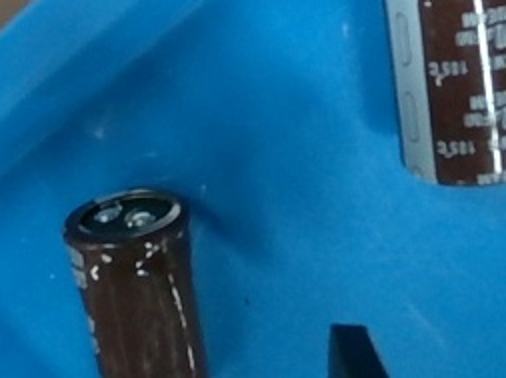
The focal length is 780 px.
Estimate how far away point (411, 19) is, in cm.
14.8
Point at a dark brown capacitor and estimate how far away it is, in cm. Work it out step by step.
Pixel: (145, 333)
Edges: (95, 344), (199, 320)
Size in pixels = sqrt((199 - 95)^2 + (344 - 320)^2) = 107 px
Real size ≈ 2.4 cm
Depth = focal length * real size / size in pixels = 780 * 2.4 / 107 = 17.5 cm
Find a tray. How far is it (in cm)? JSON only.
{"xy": [153, 27], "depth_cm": 17.2}
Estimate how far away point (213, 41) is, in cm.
18.0
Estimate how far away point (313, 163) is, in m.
0.186
